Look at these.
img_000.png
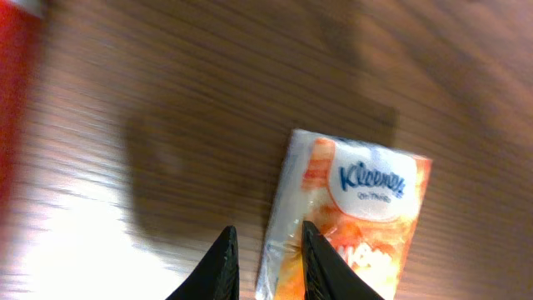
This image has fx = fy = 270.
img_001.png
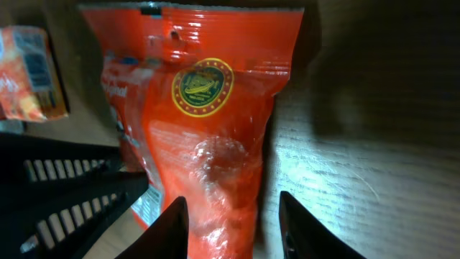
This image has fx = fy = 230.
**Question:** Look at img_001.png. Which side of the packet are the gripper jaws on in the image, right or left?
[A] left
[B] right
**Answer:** [B] right

